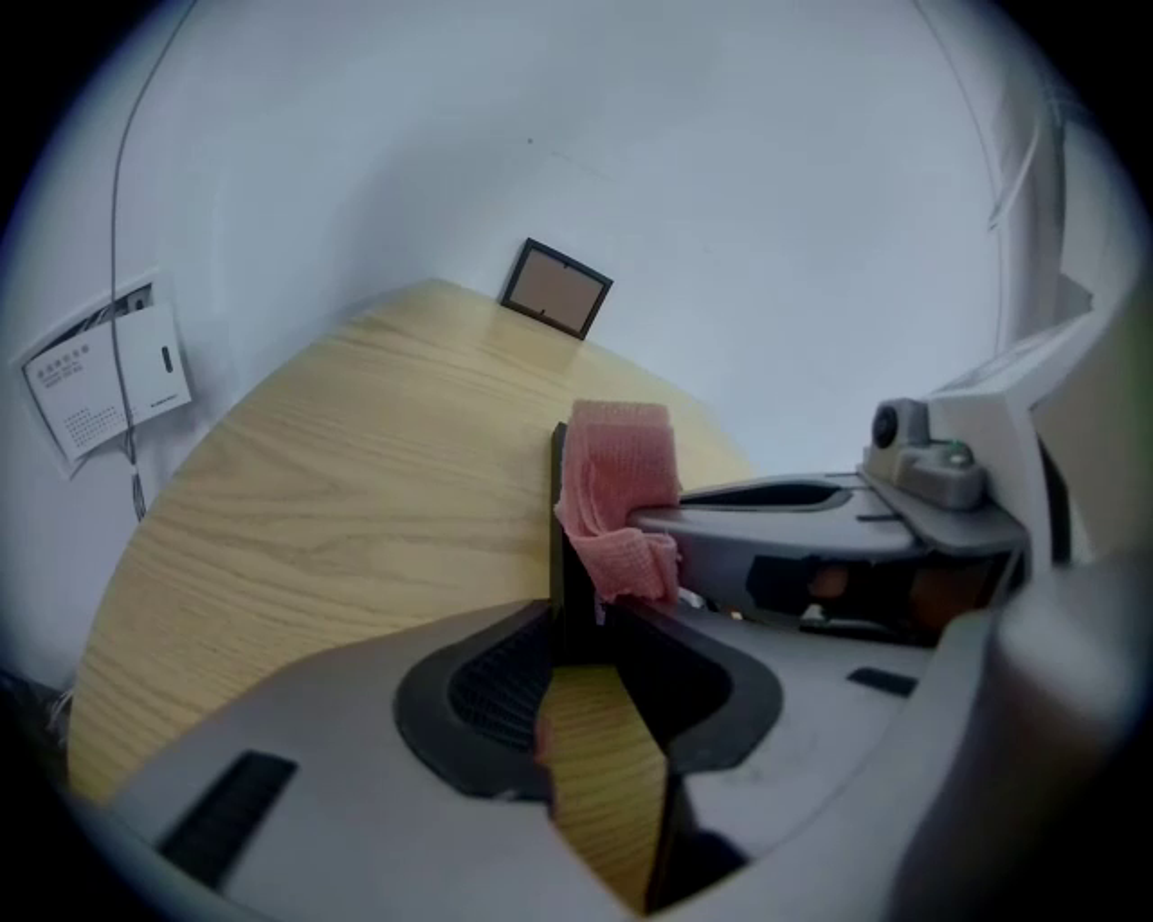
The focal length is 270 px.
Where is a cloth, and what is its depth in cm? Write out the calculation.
Position in the image: (618, 487)
Edges: (559, 501), (678, 501)
Span in pixels = 678 − 559 = 119 px
True span ≈ 5.1 cm
Depth = focal length × true span / span in pixels = 270 × 5.1 / 119 = 11.6 cm
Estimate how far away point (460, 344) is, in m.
0.240
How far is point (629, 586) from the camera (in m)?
0.099
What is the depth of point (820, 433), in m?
0.697
